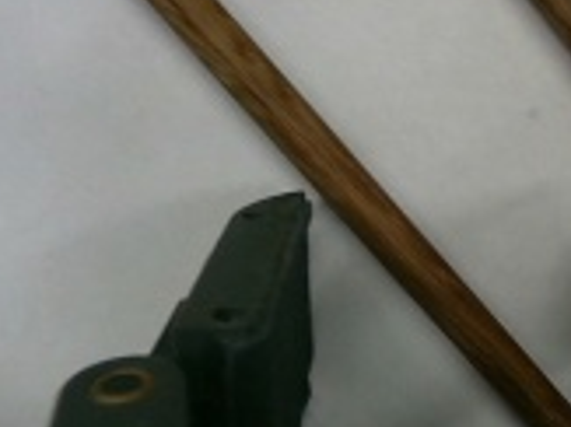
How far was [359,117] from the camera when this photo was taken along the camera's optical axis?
11.1 cm

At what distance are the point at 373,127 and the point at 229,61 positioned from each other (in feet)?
0.076

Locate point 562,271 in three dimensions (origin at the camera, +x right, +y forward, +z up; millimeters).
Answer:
(40, 106, -8)

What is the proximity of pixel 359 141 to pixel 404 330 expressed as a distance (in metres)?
0.028

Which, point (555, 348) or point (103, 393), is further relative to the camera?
point (555, 348)

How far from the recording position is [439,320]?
0.353 feet

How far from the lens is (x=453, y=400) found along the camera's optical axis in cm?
10.7

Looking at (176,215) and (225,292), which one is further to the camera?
(176,215)

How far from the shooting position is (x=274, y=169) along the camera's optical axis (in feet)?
0.366

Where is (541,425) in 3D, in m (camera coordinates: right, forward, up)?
(0.037, 0.105, -0.030)

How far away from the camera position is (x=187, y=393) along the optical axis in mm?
67

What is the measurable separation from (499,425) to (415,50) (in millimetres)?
56

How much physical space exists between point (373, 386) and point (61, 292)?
0.151 ft

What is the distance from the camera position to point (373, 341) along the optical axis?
108 millimetres

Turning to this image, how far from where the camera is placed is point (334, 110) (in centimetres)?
11.1

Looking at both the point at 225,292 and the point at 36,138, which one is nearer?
the point at 225,292

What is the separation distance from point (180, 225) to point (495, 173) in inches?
1.82

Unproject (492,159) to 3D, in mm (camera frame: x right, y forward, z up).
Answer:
(31, 109, 8)

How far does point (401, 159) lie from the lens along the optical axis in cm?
11.0

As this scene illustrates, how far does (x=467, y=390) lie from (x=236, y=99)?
2.11 inches

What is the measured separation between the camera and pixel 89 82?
0.115m
